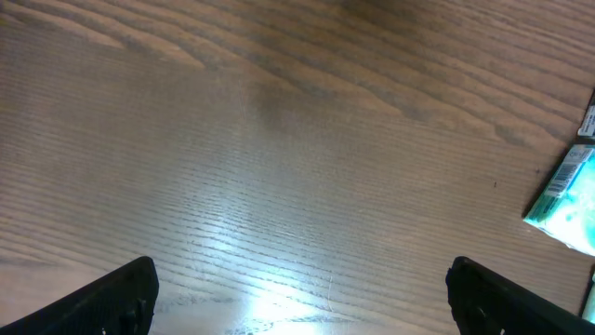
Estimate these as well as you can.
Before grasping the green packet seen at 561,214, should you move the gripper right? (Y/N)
Y.

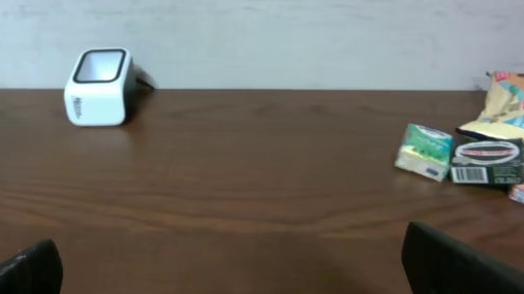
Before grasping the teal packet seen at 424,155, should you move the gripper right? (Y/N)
Y.

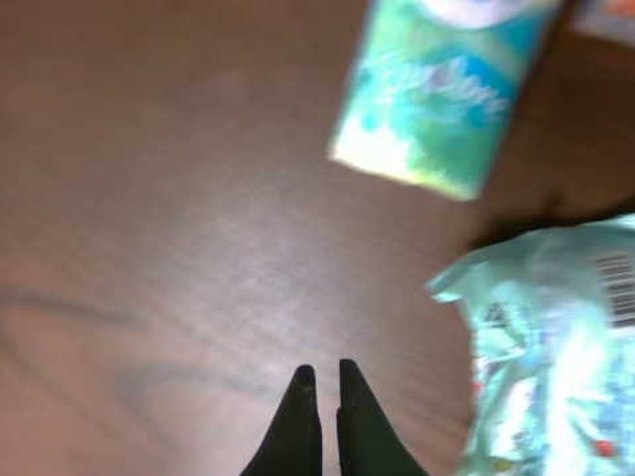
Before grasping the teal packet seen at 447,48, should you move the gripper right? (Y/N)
Y.

